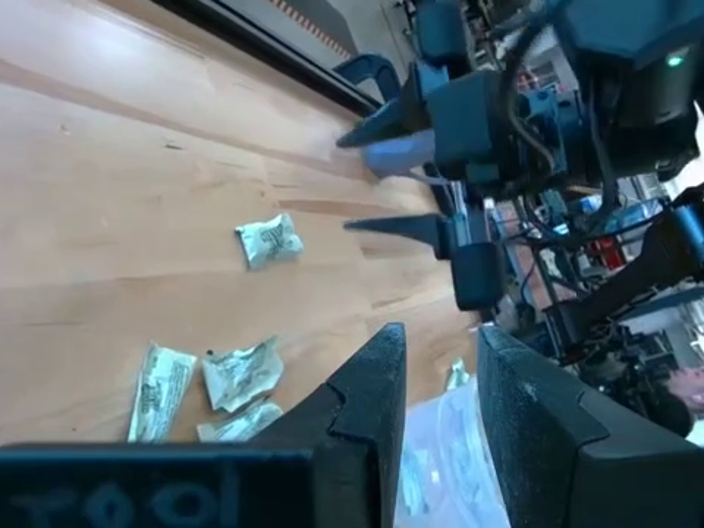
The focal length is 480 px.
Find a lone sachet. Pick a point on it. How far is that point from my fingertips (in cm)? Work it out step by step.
Where the fingertips would meet: at (447, 352), depth ≈ 11.0 cm
Lone sachet: at (269, 241), depth ≈ 30.9 cm
Ahead = object depth - fingertip depth = 30.9 - 11.0 = 19.9 cm
Right of the fingertips ≈ -9.7 cm
Down from the fingertips ≈ -3.7 cm
Straight-line distance = √(ahead² + right² + down²) = √(19.9² + (-9.7)² + (-3.7)²) = 22.4 cm
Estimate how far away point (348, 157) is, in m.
0.500
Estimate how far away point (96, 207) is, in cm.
21.4
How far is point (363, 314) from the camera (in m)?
0.404
